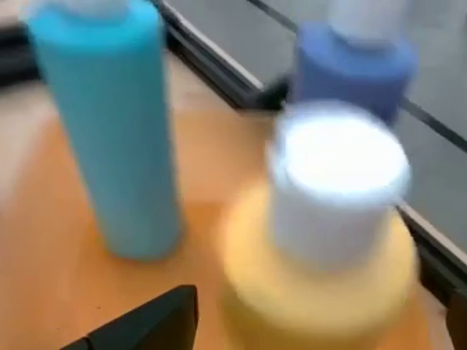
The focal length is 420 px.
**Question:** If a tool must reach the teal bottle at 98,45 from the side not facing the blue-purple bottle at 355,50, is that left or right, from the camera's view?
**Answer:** Left

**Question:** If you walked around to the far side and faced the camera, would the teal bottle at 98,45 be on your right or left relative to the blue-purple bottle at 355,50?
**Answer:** Right

